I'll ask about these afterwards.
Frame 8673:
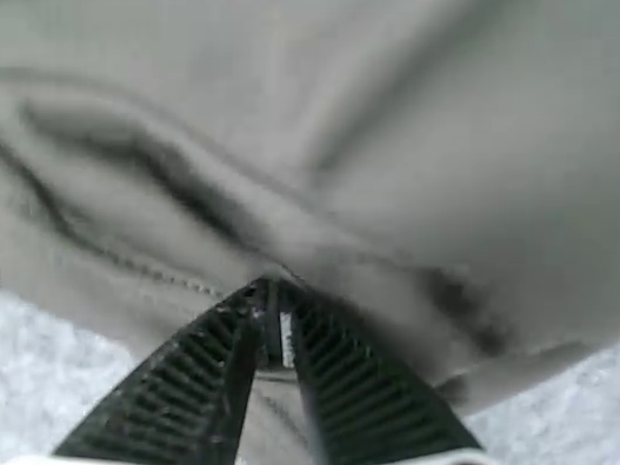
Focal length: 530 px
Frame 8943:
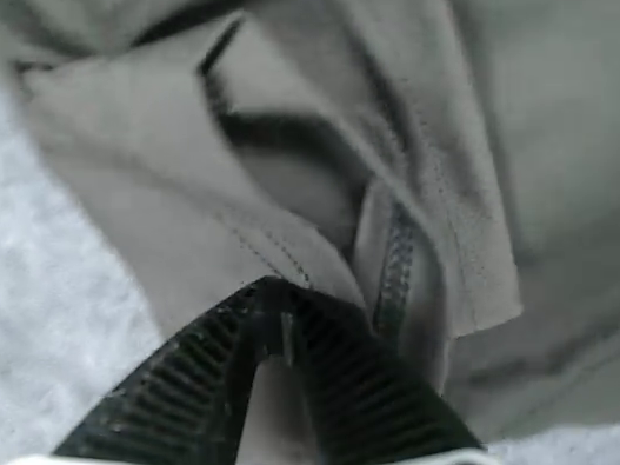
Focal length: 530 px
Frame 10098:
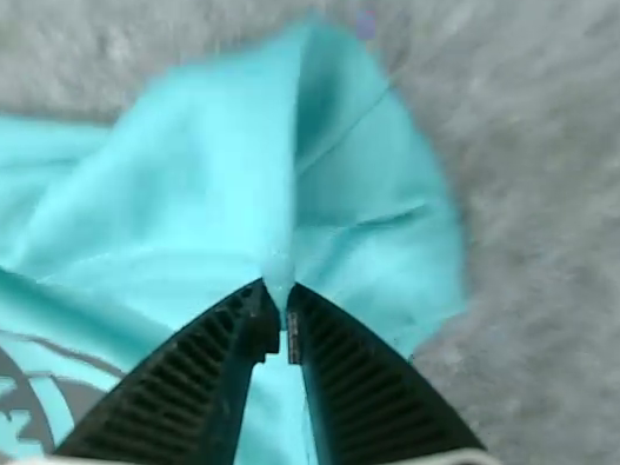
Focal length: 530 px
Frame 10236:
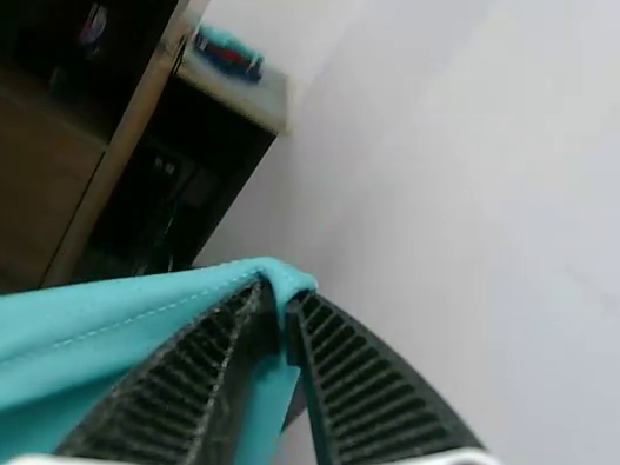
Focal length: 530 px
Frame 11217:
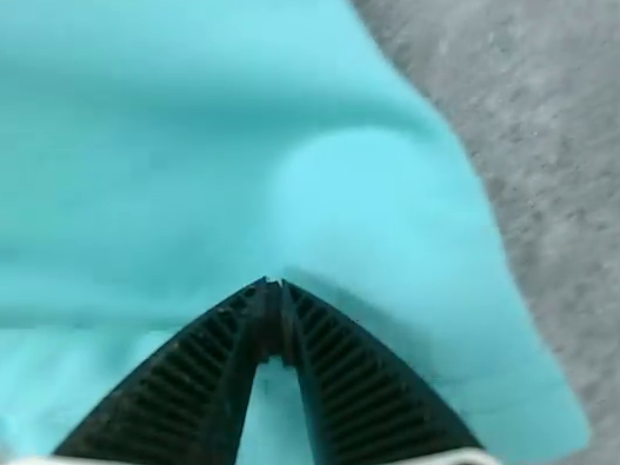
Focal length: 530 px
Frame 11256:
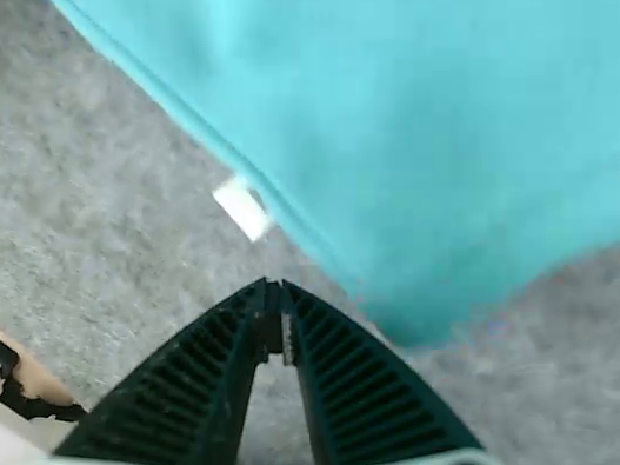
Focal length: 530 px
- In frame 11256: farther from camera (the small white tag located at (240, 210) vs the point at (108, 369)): the point at (108, 369)
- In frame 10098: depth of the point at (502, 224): 15.7 centimetres
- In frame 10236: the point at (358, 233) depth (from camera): 88.9 centimetres
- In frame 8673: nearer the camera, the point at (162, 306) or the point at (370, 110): the point at (370, 110)
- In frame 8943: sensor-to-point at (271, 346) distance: 12.8 centimetres
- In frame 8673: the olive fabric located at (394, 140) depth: 11.0 centimetres
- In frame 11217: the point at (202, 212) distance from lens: 13.7 centimetres
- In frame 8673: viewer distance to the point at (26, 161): 11.9 centimetres
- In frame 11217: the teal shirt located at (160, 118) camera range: 12.9 centimetres
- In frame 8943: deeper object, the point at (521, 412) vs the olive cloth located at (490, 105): the point at (521, 412)
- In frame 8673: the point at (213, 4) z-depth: 10.3 centimetres
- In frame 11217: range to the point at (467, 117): 14.1 centimetres
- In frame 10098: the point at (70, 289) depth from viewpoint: 16.5 centimetres
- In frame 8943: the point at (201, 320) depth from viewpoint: 11.5 centimetres
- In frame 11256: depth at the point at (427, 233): 14.0 centimetres
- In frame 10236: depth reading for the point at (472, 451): 8.2 centimetres
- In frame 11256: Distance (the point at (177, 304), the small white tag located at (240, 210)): 5.3 centimetres
